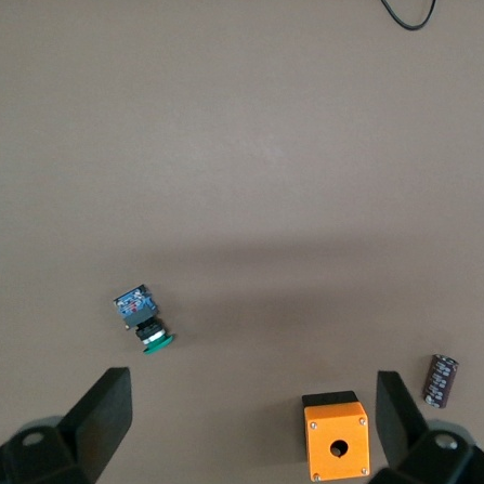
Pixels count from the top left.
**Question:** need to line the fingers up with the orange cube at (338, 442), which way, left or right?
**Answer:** right

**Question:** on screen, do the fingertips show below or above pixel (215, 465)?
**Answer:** above

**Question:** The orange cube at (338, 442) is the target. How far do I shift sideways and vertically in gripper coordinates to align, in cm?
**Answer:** right by 7.9 and down by 24.0

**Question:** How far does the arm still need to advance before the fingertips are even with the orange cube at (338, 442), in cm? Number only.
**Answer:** 32.0

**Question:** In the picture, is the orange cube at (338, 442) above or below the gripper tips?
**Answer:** below

